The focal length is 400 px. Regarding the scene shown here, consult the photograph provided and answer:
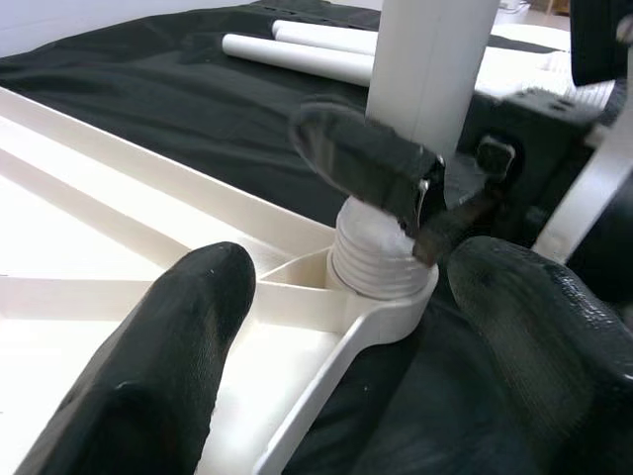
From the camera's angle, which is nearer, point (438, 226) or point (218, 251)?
point (218, 251)

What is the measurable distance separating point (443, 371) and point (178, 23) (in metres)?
0.62

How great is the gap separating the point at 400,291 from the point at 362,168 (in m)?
0.07

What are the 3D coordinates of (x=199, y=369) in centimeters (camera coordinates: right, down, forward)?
(-2.0, 2.2, 6.6)

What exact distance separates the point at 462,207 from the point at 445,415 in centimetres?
9.7

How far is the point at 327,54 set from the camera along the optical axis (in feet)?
1.56

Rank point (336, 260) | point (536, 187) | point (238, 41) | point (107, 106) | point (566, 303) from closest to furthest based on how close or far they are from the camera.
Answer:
point (566, 303) → point (536, 187) → point (336, 260) → point (107, 106) → point (238, 41)

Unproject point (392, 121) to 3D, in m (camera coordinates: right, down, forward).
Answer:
(0.023, -0.037, 0.129)

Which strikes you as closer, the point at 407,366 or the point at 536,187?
the point at 536,187

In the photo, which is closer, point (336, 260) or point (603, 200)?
point (603, 200)

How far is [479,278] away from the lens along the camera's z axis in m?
0.09

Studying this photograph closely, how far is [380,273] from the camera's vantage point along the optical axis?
166 mm

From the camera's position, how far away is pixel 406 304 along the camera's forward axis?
176 mm

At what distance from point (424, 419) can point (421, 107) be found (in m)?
0.13

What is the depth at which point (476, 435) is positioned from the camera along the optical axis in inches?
6.51

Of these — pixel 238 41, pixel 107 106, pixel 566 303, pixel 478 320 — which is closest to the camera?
pixel 566 303

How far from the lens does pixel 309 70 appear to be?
481mm

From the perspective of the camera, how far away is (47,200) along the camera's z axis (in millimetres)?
269

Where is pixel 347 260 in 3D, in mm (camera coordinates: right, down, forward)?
(11, 10, 172)

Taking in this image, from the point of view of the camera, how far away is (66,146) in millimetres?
316

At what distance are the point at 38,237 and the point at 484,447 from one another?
0.855ft

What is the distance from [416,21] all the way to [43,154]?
0.31 m

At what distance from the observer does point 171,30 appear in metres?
0.58
